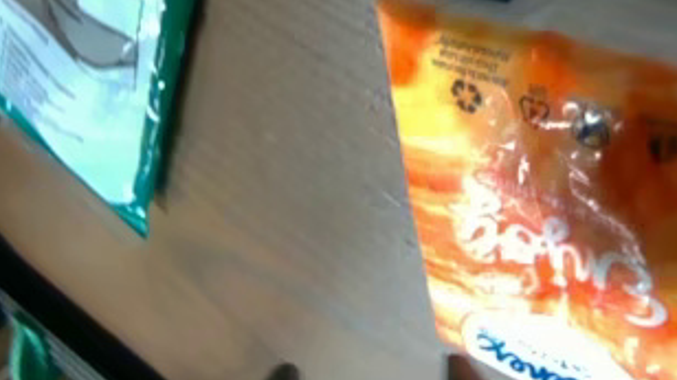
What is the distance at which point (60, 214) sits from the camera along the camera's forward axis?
32.5 centimetres

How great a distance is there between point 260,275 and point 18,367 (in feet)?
0.910

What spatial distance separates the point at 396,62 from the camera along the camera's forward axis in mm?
97

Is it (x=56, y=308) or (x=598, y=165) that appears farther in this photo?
(x=56, y=308)

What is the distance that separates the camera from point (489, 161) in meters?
0.096

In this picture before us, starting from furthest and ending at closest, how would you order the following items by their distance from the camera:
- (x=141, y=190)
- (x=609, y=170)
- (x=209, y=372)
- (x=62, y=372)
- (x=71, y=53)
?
(x=62, y=372)
(x=209, y=372)
(x=141, y=190)
(x=71, y=53)
(x=609, y=170)

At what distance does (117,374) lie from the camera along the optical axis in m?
0.401

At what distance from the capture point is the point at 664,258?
88 millimetres

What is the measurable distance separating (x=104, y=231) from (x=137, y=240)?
2.7 cm

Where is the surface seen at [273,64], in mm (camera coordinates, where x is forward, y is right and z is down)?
(161, -15, -28)

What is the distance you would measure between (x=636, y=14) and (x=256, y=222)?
5.81 inches

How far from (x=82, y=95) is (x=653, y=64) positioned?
16.8 centimetres

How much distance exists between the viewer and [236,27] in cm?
16.1

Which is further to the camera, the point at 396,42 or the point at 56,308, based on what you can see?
the point at 56,308

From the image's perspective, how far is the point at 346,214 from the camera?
0.596ft

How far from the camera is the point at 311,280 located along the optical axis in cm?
21.6

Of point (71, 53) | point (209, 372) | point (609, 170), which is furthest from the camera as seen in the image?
point (209, 372)

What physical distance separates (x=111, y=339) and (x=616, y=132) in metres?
0.377

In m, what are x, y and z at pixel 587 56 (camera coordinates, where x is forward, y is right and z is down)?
(0.080, 0.028, -0.015)

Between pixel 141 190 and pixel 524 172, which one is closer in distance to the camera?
pixel 524 172

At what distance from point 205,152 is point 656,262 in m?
0.142

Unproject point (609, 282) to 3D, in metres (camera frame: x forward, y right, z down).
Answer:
(0.096, 0.037, 0.012)

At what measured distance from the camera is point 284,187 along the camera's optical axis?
19.2cm
